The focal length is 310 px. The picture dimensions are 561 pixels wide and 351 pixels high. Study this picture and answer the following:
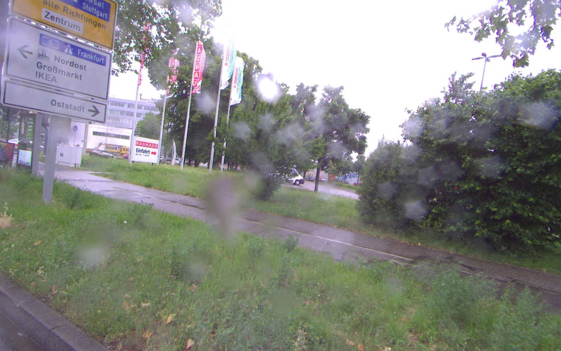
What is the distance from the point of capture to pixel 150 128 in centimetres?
804

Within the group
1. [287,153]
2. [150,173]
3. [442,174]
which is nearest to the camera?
[442,174]

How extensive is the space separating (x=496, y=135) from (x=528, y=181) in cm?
145

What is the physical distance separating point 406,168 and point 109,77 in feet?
27.8

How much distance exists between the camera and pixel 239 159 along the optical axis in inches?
505

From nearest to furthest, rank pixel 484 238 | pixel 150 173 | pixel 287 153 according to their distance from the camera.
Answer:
pixel 484 238 → pixel 287 153 → pixel 150 173

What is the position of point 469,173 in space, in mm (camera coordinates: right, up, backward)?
(5059, 52, -8071)

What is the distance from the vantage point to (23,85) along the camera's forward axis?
6.44m

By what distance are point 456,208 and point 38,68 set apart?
36.3 feet

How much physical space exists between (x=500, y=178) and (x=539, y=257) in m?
2.31

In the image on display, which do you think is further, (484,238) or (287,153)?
(287,153)

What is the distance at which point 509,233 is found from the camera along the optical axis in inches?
293

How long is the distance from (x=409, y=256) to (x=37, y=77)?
8907 millimetres

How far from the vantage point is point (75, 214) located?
21.2 ft

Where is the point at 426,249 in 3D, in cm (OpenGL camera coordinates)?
(380, -186, -782)

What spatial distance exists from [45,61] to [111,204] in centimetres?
334

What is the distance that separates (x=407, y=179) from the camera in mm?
9070

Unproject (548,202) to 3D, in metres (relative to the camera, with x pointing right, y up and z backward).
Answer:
(6.41, -0.61, -7.16)

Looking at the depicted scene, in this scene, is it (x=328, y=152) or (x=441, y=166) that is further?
(x=328, y=152)

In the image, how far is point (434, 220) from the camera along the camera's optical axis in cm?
908

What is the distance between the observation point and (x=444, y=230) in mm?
10159

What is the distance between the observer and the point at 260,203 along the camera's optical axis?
39.5 feet

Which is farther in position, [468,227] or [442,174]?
[442,174]
